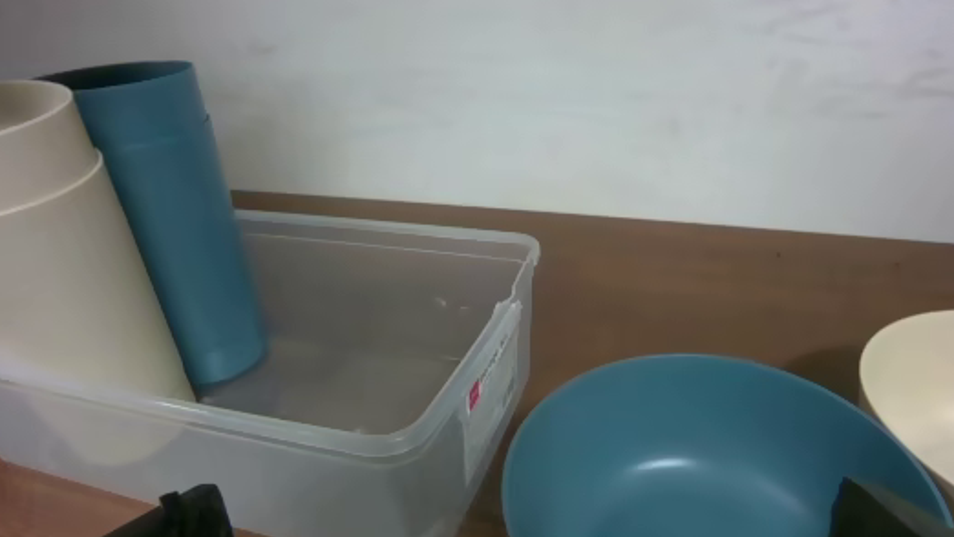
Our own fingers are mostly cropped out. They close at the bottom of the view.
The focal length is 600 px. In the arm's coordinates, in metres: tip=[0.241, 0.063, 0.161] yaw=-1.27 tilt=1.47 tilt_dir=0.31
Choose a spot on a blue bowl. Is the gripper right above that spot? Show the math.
Blue bowl: pixel (704, 505)
Spot straight below the gripper: below the picture
Offset right in the picture: about 0.084 m
Offset up in the picture: about 0.139 m
Picture right, in the arm's axes = (cos(yaw), sin(yaw)) = (cos(-1.27), sin(-1.27)) = (0.296, -0.955)
Picture up, in the arm's axes = (-sin(yaw), cos(yaw)) = (0.955, 0.296)
Move = offset right * picture right + offset up * picture up = 0.084 * (0.296, -0.955) + 0.139 * (0.955, 0.296) = (0.158, -0.039) m
Goal = tip + move = (0.241, 0.063) + (0.158, -0.039) = (0.399, 0.024) m
Length of the move = sqrt(0.158^2 + (-0.039)^2) = 0.163 m
Lined up (within 0.02 m)? 0.163 >= 0.02, so no
